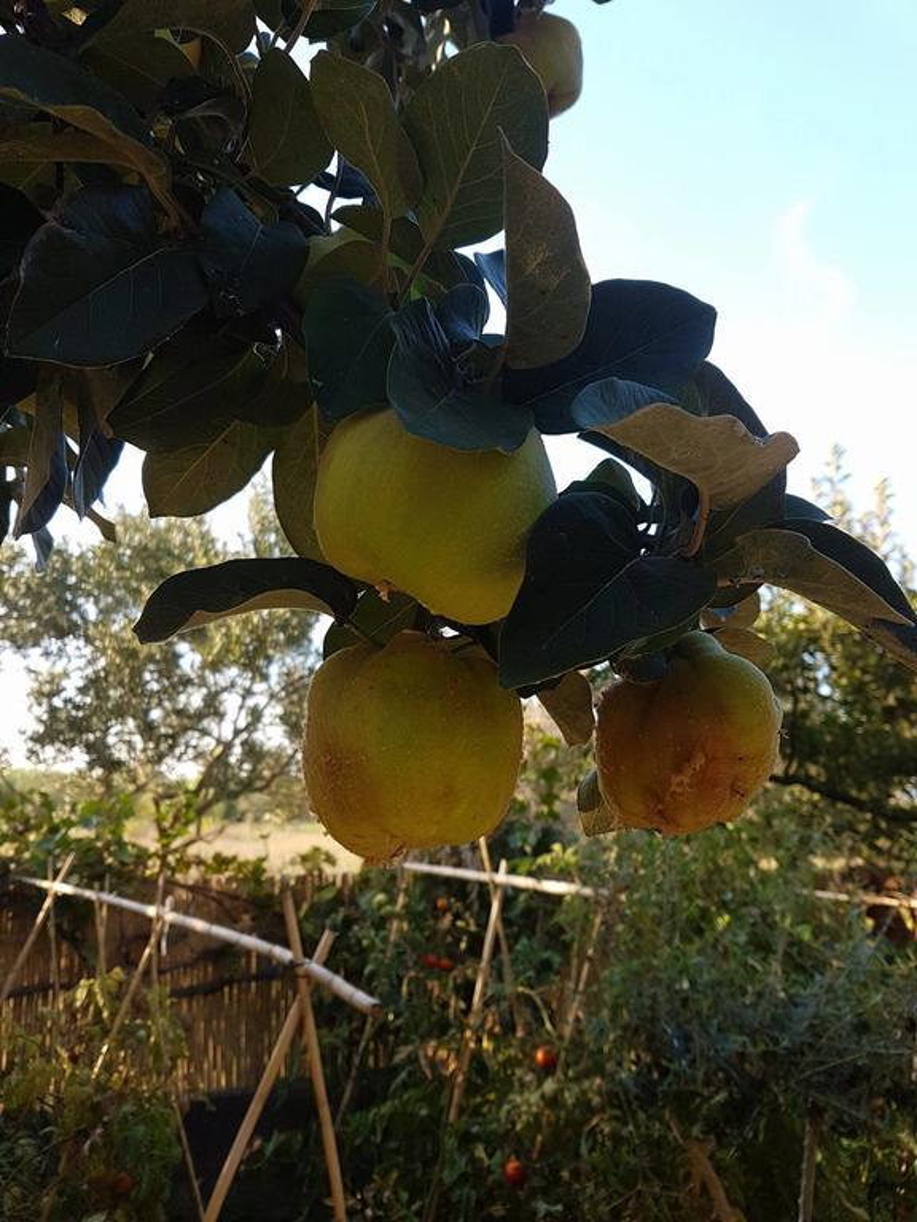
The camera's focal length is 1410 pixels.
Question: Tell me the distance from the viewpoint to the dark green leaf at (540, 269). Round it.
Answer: The depth is 53 centimeters.

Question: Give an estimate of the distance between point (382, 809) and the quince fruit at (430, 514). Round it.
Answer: ~14 centimeters

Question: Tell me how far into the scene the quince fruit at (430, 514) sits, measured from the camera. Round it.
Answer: About 52 centimeters.

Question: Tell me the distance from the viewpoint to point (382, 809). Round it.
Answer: Maybe 60 centimeters.

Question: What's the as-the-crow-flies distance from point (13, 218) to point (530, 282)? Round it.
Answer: Roughly 28 centimeters.

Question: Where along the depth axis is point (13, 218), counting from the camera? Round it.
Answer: I'd say 66 centimeters.

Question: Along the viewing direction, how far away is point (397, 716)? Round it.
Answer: I'd say 59 centimeters.

